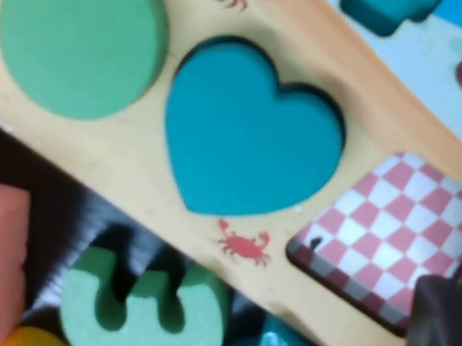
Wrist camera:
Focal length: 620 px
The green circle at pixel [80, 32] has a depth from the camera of 9 centimetres.
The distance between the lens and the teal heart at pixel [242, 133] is 9 centimetres.
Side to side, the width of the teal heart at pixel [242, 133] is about 3 centimetres.
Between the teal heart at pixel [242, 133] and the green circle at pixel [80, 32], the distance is 3 centimetres.
